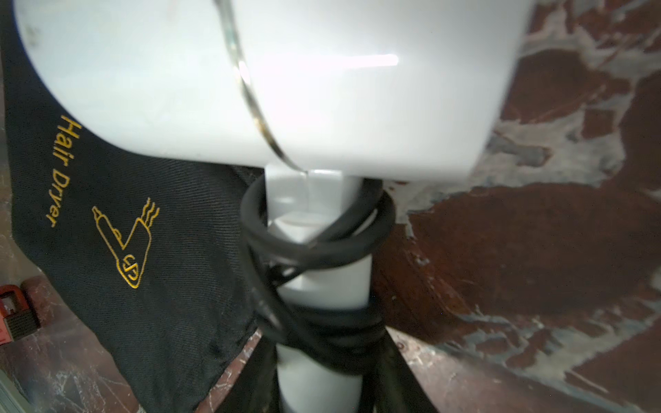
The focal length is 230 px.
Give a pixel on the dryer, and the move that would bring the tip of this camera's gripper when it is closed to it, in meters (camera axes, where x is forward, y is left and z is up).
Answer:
(286, 89), offset (-0.050, 0.008, 0.071)

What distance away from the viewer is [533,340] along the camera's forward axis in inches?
3.27

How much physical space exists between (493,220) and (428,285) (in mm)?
33

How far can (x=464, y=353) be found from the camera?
0.09m

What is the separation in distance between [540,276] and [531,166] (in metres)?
0.04

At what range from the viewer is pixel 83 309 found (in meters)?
0.19

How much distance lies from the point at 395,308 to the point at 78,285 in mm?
250

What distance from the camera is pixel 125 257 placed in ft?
0.55

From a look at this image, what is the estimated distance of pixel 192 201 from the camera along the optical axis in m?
0.13

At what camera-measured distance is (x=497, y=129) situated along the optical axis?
7.8 centimetres

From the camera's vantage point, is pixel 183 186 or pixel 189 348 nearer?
pixel 183 186

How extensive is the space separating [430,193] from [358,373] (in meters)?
0.06

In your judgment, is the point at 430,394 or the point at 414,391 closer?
the point at 414,391

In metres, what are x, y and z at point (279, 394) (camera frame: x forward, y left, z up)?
(0.070, 0.014, -0.054)

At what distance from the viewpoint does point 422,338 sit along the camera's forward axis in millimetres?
98

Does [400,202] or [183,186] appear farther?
[183,186]

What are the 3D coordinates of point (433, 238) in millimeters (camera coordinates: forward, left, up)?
(91, -43, -13)

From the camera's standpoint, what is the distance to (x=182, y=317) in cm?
15.2
